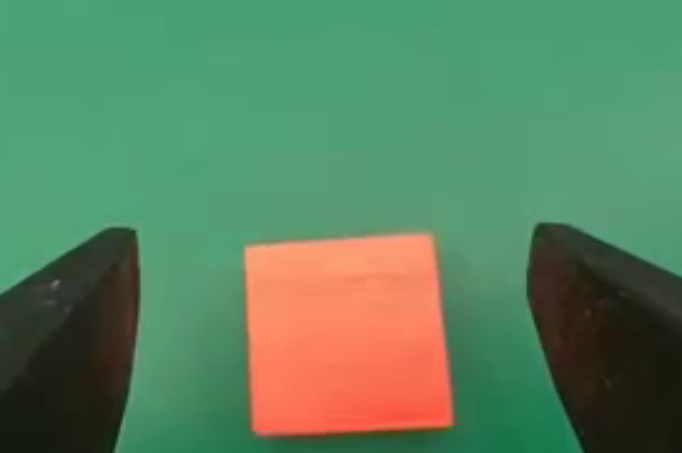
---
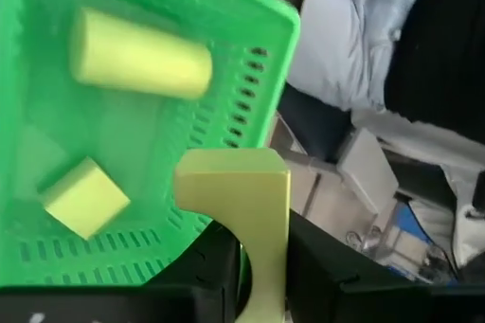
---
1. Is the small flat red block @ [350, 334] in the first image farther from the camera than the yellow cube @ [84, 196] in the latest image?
No.
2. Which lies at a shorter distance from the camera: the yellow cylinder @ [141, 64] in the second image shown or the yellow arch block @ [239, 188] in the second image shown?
The yellow arch block.
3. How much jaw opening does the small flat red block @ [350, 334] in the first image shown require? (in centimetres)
About 3 cm.
